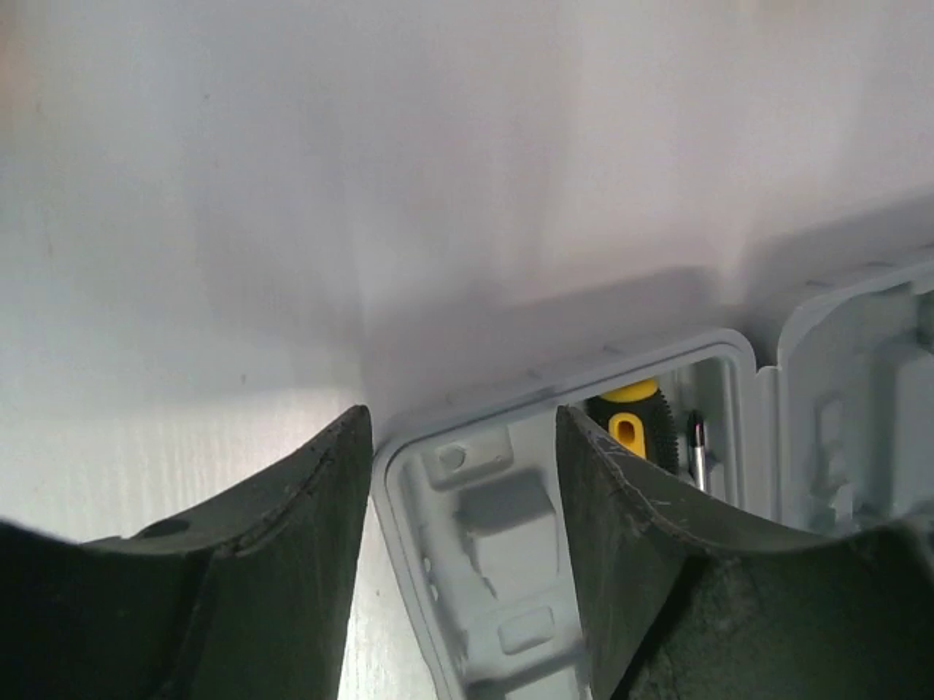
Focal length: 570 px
fingertips to the grey hinged plastic tool case at (822, 438) along approach axis	3 centimetres
hand lateral shift for the grey hinged plastic tool case at (822, 438)	right: 14 centimetres
